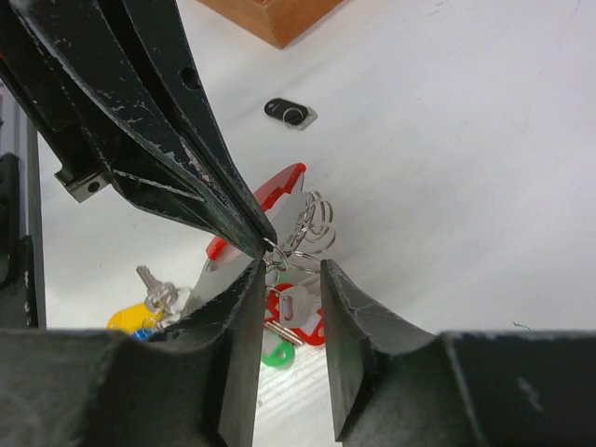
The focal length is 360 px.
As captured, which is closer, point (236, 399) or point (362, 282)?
point (236, 399)

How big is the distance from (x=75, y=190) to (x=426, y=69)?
11.19 inches

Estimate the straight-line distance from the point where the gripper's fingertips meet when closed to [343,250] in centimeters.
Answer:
11.0

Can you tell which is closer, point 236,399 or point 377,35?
point 236,399

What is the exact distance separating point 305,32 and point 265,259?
12.50 inches

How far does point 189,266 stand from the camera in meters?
0.289

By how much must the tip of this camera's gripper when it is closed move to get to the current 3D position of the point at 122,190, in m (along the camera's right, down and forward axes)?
(-0.085, -0.034, 0.029)

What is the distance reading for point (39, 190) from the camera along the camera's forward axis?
1.341 ft

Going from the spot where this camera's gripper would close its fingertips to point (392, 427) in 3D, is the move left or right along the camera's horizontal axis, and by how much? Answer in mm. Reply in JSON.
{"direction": "right", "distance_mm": 16}

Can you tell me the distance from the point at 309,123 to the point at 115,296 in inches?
8.67

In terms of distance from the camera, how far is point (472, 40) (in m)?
0.312

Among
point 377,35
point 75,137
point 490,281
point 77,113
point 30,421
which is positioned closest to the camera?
point 30,421

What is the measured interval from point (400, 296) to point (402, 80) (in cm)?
19.3

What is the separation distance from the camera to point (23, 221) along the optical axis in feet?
1.252

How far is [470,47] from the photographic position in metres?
0.308

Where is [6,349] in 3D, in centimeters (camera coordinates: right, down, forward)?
(-2.7, 1.2, 3.3)

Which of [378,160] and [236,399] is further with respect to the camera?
[378,160]

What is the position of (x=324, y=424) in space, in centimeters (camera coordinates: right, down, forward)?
(1.5, 11.4, 20.6)

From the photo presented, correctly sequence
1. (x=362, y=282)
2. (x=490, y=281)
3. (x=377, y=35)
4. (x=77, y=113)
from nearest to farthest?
(x=77, y=113) → (x=490, y=281) → (x=362, y=282) → (x=377, y=35)

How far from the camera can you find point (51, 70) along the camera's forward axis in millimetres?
125

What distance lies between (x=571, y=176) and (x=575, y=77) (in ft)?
0.290

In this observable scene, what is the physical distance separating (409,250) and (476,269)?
0.136ft

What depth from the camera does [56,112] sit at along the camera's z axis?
139 millimetres

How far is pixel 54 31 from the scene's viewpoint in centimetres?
11.2

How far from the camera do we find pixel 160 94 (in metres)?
0.142

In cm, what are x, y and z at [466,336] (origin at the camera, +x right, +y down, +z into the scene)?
(1.6, 1.1, 3.5)

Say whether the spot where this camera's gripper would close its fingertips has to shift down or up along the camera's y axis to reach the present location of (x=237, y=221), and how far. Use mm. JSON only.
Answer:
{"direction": "up", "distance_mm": 18}
